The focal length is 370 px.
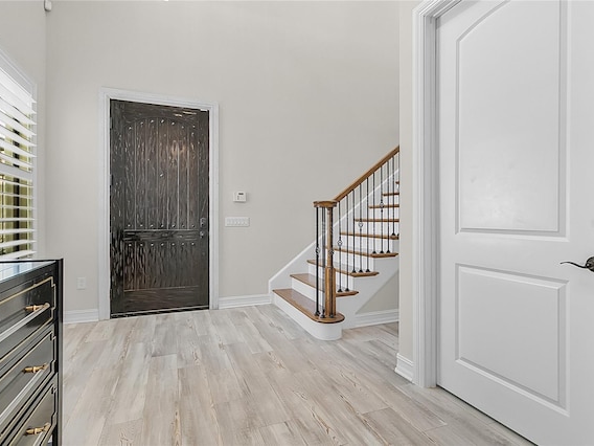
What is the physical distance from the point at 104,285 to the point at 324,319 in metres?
2.28

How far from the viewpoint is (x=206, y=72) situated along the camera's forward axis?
4.10 m

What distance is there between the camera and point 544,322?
1.63 metres

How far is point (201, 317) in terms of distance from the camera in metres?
3.81

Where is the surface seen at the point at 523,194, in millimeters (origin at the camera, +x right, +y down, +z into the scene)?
(1058, -134, 1721)

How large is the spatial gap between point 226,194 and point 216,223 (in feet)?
1.15

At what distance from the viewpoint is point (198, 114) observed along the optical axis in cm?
406

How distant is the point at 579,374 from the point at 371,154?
374 centimetres

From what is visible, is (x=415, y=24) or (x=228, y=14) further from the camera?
(x=228, y=14)

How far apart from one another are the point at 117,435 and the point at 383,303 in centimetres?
258

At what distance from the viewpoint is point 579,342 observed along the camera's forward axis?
149 cm

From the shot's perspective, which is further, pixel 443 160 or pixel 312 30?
pixel 312 30

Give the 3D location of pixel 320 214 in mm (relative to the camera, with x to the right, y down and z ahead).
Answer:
(293, -111, 4577)

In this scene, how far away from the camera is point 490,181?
6.19 ft

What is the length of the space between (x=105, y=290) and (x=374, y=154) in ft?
11.9

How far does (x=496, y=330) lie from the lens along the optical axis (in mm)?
1856

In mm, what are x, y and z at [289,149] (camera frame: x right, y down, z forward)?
(-96, -899, 4464)

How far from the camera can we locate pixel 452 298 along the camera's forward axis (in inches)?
83.8

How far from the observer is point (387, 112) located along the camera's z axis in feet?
16.4

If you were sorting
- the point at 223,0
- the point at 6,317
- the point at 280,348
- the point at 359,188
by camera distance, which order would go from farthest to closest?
the point at 359,188, the point at 223,0, the point at 280,348, the point at 6,317

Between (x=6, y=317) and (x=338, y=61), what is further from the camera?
(x=338, y=61)

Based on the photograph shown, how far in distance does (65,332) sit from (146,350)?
1.03m

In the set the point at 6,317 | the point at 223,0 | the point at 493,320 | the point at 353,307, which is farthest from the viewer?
the point at 223,0
